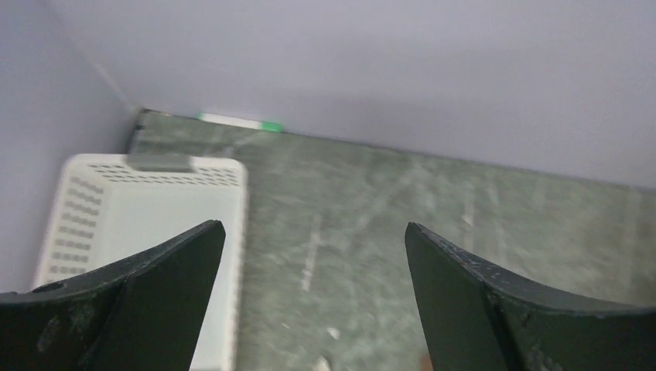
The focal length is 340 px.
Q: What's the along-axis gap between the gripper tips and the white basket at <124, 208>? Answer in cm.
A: 18.2
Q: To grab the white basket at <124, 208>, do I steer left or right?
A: left
